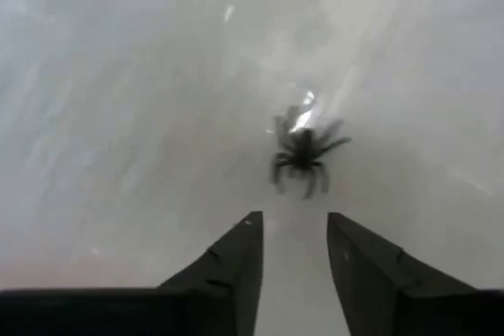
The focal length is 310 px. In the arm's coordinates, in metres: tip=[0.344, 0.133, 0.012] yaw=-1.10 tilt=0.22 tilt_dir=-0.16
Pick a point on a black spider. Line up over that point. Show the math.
Black spider: pixel (300, 156)
Where the gripper would land: (287, 210)
Offset right in the picture ≈ 0.005 m
Offset up in the picture ≈ 0.022 m
Picture right, in the arm's axes = (cos(yaw), sin(yaw)) = (cos(-1.10), sin(-1.10)) = (0.454, -0.891)
Picture up, in the arm's axes = (-sin(yaw), cos(yaw)) = (0.891, 0.454)
Move = offset right × picture right + offset up × picture up = 0.005 × (0.454, -0.891) + 0.022 × (0.891, 0.454) = (0.022, 0.006) m
New position = tip + move = (0.344, 0.133) + (0.022, 0.006) = (0.366, 0.139) m
Distance to move = √(0.022² + 0.006²) = 0.023 m
Lined up before moving (within 0.02 m)? 0.023 ≥ 0.02, so no
